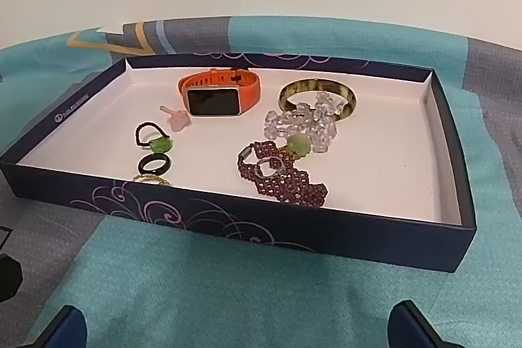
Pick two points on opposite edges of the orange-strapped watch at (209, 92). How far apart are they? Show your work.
Actual size ~ 6.4 cm
Opposite edges: (179, 92), (259, 92)
Size in the image = 259 - 179 = 80 px
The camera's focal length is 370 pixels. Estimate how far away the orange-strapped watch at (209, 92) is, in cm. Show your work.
Depth = focal length * actual size / size in the image = 370 * 6.4 / 80 = 29.6 cm
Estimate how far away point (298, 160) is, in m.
0.234
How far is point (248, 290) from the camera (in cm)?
16.9
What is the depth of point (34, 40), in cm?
47.5
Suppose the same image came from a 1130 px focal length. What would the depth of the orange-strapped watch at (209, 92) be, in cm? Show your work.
Depth = focal length * actual size / size in the image = 1130 * 6.4 / 80 = 90.4 cm
